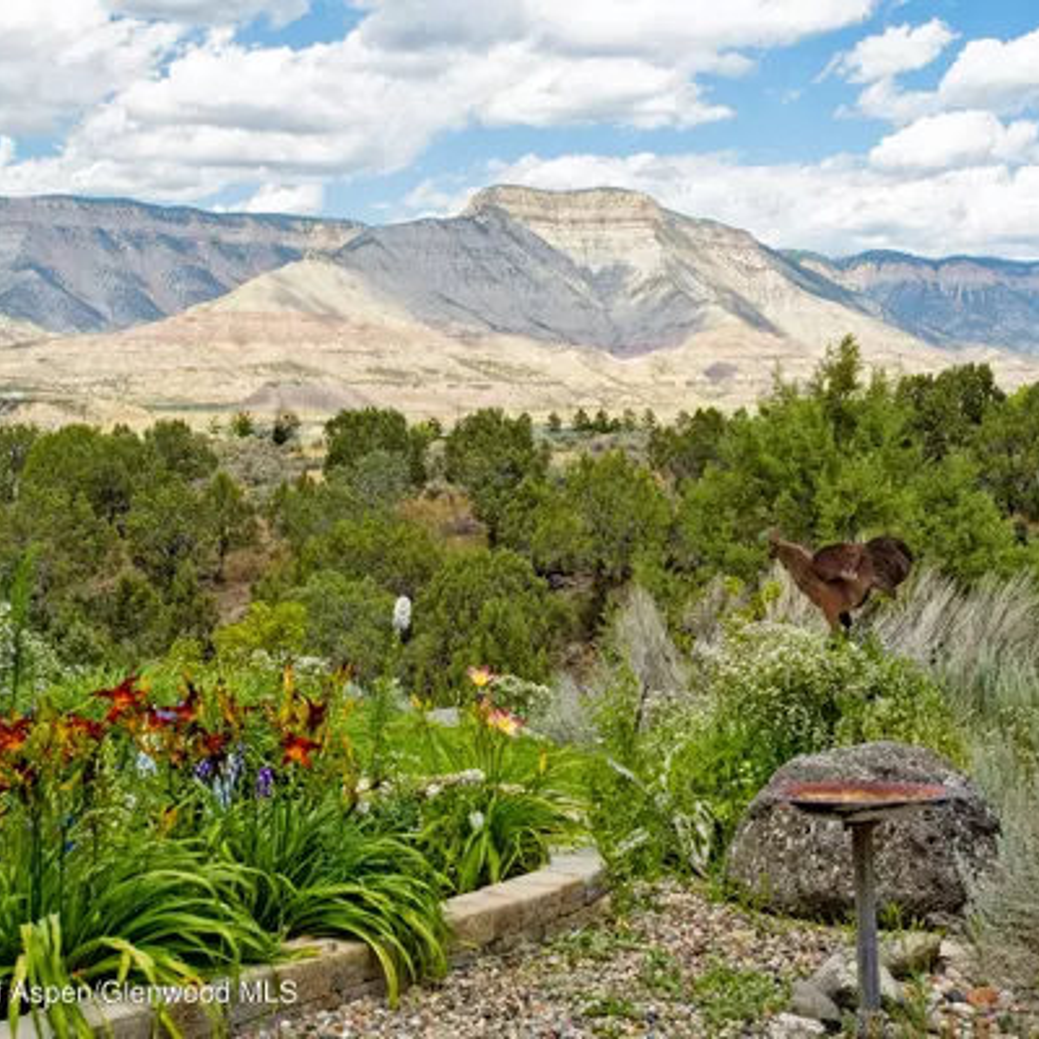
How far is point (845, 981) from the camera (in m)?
4.793
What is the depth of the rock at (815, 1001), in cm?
475.8
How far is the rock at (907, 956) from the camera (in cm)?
524.2
